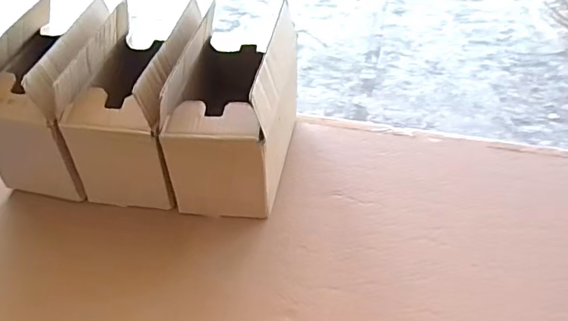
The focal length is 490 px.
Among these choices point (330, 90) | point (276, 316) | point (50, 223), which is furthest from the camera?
point (330, 90)

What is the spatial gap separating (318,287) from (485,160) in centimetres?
33.1

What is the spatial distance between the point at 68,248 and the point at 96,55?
270 mm

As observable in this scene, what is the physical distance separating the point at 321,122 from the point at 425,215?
238 millimetres

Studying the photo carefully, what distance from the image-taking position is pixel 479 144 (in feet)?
2.578

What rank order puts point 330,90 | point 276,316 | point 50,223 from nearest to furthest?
point 276,316 → point 50,223 → point 330,90

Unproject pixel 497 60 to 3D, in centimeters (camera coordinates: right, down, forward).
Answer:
(94.7, -44.8, 227.0)

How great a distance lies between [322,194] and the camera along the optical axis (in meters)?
0.713

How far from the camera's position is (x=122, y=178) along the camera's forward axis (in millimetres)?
688

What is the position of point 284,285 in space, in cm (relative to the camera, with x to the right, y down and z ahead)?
(-0.1, 15.8, 62.6)

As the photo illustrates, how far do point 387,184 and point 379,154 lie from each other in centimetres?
6.0

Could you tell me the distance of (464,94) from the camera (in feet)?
6.989

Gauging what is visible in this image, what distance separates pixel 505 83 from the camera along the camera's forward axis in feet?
7.012

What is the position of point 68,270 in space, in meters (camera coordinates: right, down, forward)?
(-0.291, 0.148, 0.636)

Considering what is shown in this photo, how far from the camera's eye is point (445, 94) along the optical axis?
2.132m

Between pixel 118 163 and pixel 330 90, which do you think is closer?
pixel 118 163

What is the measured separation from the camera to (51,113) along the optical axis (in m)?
0.587

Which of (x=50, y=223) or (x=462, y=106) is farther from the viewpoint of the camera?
(x=462, y=106)

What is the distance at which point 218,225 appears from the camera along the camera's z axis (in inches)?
27.20

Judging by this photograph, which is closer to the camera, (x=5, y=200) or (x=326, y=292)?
(x=326, y=292)

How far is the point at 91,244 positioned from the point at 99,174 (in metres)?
0.098

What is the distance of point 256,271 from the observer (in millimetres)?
643

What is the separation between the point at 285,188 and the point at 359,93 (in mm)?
1460
